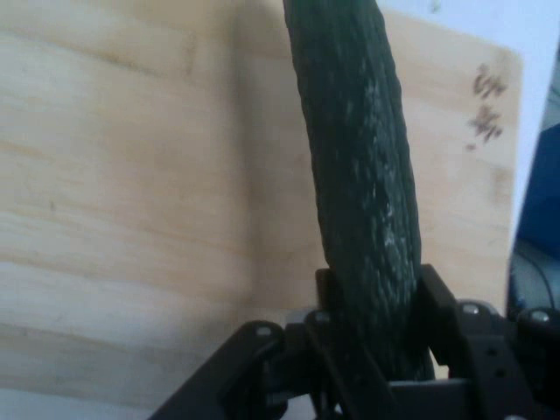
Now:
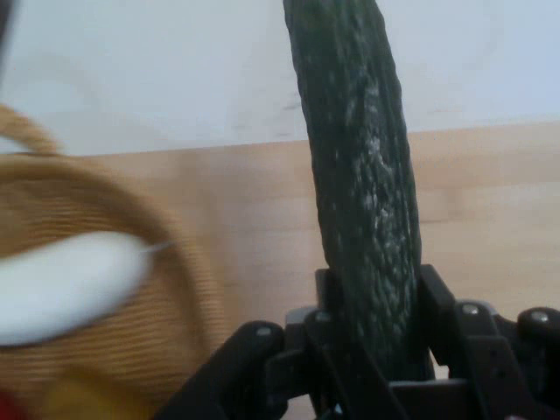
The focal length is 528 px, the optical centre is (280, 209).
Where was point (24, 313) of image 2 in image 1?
out of view
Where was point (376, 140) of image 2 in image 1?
moved
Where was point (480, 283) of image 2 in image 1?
[186, 184]
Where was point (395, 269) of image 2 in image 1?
moved
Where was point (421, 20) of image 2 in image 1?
out of view
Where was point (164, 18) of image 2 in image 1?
out of view
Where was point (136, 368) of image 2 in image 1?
out of view
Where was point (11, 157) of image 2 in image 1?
out of view
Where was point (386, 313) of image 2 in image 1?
moved
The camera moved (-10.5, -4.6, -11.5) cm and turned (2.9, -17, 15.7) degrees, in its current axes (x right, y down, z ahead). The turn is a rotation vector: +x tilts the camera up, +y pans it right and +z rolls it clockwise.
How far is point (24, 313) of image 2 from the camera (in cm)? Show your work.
Same point in image 1: out of view, so can't triangulate
Depth ≈ 32.4 cm
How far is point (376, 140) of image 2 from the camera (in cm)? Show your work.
Same point in image 1: it moved, so can't triangulate
Depth ≈ 15.2 cm
